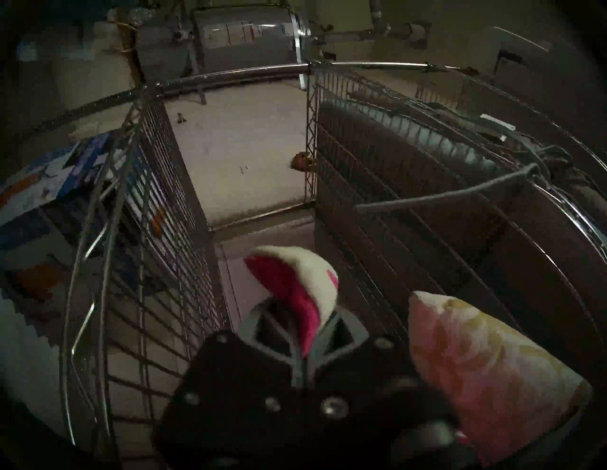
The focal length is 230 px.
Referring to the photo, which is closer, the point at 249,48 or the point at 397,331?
the point at 397,331

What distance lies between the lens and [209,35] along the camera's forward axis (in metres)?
1.490

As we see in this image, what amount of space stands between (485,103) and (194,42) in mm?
1890

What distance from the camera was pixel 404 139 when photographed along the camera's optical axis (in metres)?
0.340

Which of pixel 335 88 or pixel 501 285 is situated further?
pixel 335 88

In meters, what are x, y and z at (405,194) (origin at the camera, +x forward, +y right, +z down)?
(0.374, 0.174, -0.059)

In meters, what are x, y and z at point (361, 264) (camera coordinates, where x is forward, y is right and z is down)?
(0.582, 0.154, 0.089)

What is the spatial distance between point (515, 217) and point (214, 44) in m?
2.121

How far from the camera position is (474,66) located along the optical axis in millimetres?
1560

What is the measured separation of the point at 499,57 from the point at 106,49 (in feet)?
6.969

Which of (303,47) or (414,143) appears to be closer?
(414,143)

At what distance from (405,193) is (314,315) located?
0.346 metres

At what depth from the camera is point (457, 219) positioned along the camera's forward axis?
30.0cm

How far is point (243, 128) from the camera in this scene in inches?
55.15

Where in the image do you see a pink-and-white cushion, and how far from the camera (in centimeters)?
(296, 282), 9.4 centimeters

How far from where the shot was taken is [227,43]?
1578mm

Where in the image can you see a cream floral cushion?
[477,354]

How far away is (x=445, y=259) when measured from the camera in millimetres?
335

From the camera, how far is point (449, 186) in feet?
0.957
